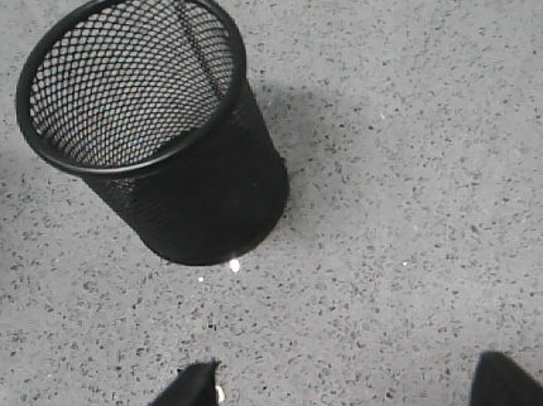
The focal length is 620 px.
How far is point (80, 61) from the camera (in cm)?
26.3
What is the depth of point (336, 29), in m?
0.359
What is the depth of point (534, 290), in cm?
28.1
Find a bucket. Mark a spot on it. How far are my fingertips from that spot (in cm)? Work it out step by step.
Where the fingertips would meet: at (350, 403), depth ≈ 11.7 cm
Bucket: at (153, 135), depth ≈ 32.2 cm
Forward = object depth - fingertip depth = 32.2 - 11.7 = 20.5 cm
Right of the fingertips ≈ -10.1 cm
Down from the fingertips ≈ -8.4 cm
Distance = sqrt(forward^2 + right^2 + down^2) = sqrt(20.5^2 + (-10.1)^2 + (-8.4)^2) = 24.3 cm
